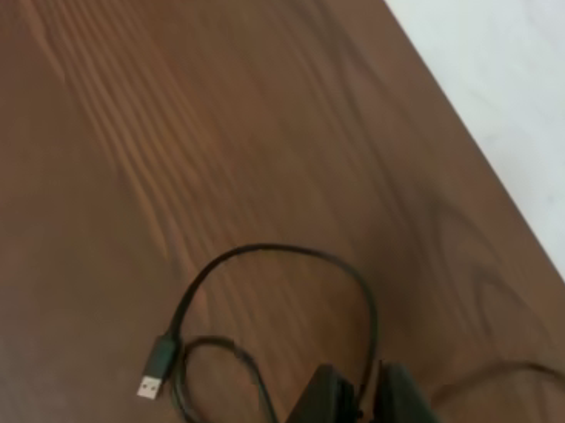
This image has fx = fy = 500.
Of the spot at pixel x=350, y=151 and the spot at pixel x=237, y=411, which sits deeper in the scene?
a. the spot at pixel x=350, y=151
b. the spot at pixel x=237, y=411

a

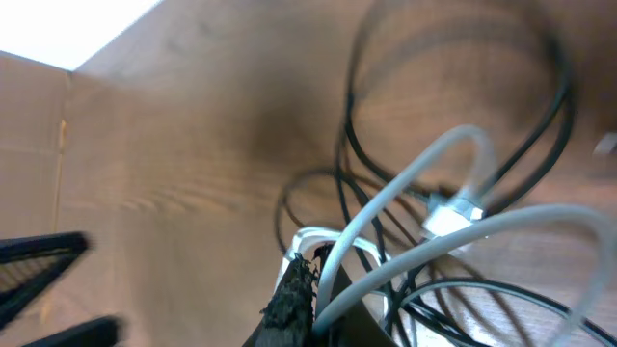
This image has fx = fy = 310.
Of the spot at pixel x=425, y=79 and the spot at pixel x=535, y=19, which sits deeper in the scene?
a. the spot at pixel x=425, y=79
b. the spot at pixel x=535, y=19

a

